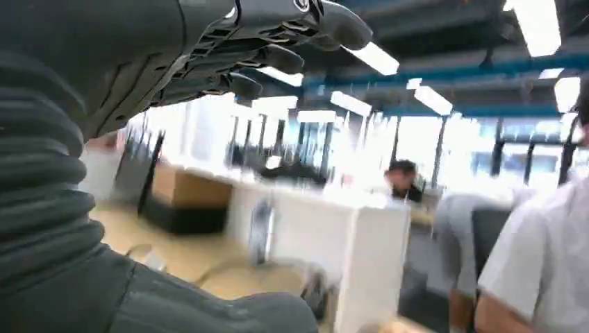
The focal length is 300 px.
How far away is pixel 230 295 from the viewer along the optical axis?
562 mm
